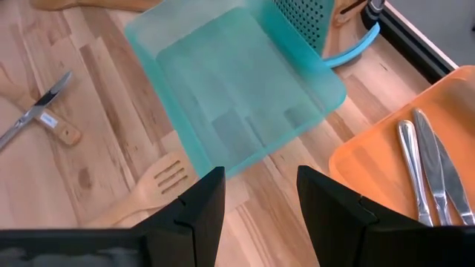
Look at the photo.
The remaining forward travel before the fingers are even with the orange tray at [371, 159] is 17.3 centimetres.
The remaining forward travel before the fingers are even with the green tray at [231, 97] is 25.1 centimetres.
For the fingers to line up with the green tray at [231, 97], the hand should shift 2.7 centimetres left.
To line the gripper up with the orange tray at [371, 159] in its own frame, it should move 15.0 centimetres right and 7.9 centimetres down.
